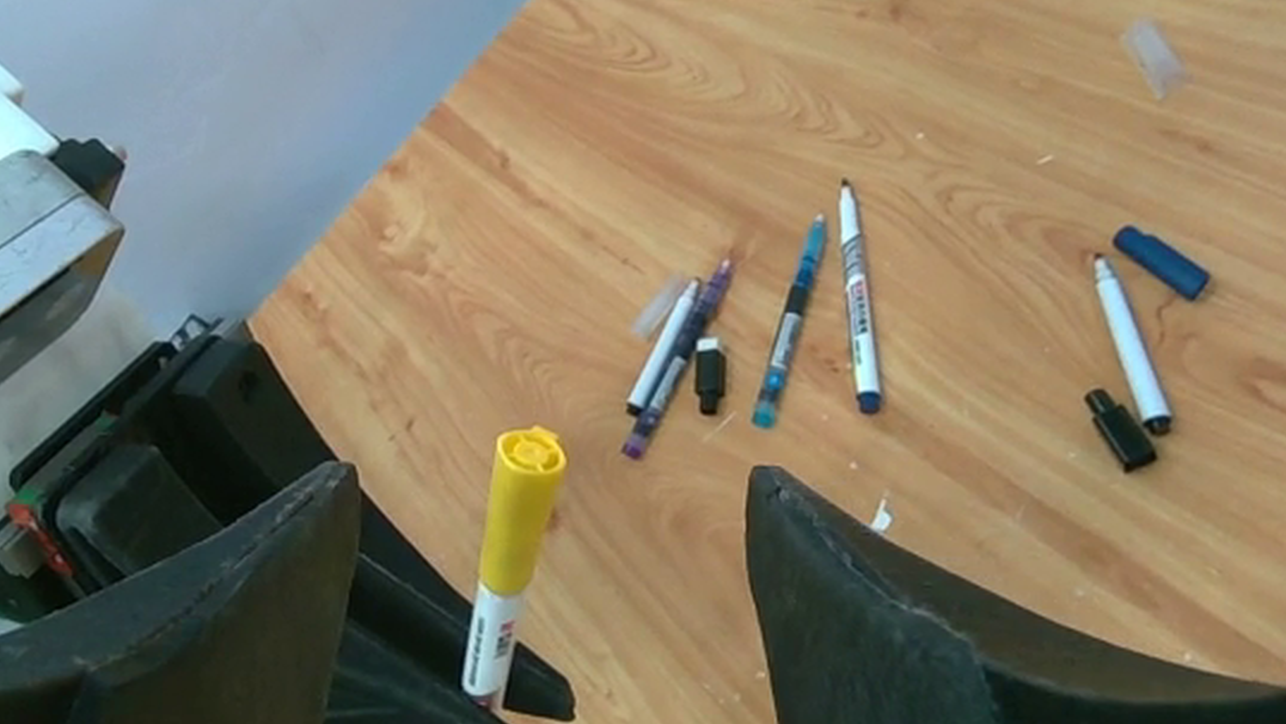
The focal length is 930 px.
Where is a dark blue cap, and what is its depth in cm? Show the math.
Location: (1162, 261)
Opposite edges: (1117, 232), (1202, 289)
Size in pixels = sqrt((1202 - 1117)**2 + (289 - 232)**2) = 102 px
Actual size ~ 4.1 cm
Distance from the camera = focal length * actual size / size in pixels = 930 * 4.1 / 102 = 37.4 cm
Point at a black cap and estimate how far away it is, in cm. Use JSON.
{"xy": [708, 381], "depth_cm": 47.1}
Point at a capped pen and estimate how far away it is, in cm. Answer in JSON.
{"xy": [510, 562], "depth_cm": 17.5}
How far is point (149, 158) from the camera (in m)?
0.686
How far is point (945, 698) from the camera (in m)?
0.075
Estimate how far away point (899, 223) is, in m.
0.466
